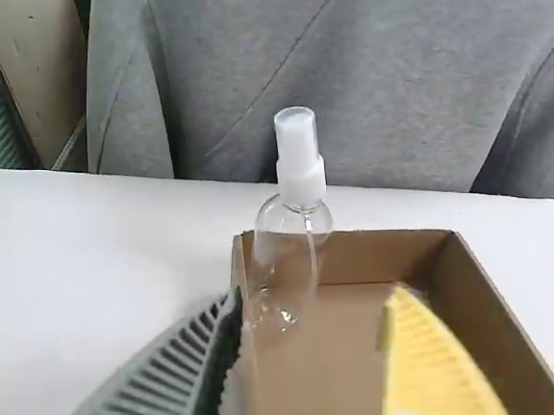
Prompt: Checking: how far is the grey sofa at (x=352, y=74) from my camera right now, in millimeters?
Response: 351 millimeters.

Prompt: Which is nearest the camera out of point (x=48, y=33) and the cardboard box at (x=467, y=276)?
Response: The cardboard box at (x=467, y=276).

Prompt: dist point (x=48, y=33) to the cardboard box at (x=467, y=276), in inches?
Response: 44.2 inches.

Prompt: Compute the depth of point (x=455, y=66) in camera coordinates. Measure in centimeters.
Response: 35.5 centimeters.

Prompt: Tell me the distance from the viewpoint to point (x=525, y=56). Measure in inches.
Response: 14.3 inches.

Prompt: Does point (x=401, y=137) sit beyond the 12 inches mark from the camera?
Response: Yes.

